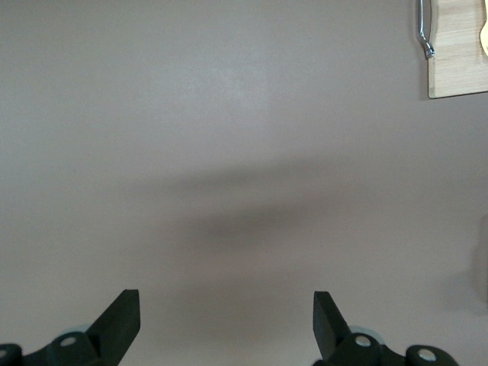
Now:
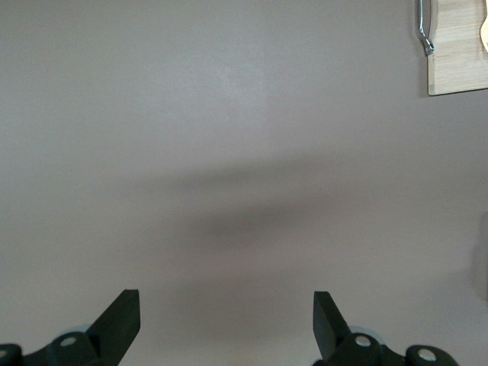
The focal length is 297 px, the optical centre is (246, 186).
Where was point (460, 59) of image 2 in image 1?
[460, 62]
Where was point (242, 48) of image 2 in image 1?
[245, 50]
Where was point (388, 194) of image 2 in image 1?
[389, 196]
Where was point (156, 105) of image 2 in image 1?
[159, 106]
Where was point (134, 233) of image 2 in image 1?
[136, 233]
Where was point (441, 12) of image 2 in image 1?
[441, 16]
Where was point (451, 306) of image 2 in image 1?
[451, 307]
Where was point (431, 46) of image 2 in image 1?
[431, 49]
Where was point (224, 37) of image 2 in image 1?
[227, 40]
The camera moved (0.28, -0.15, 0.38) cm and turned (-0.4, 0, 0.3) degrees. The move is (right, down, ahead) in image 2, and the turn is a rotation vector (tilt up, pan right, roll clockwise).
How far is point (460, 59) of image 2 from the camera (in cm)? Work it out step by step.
Match in image 1: (460, 62)
Lens distortion: small
With the camera's turn undone = (460, 62) rotated by (0.4, 0, -0.3) degrees = (460, 58)
Shift in y = 58 − 59 = -1 px, too small to triangulate
Depth ≈ 44.3 cm
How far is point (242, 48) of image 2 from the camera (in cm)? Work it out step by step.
Match in image 1: (245, 50)
Lens distortion: small
With the camera's turn undone = (245, 50) rotated by (0.4, 0, -0.3) degrees = (244, 47)
Shift in x = 244 − 242 = 2 px, too small to triangulate
Depth ≈ 43.2 cm
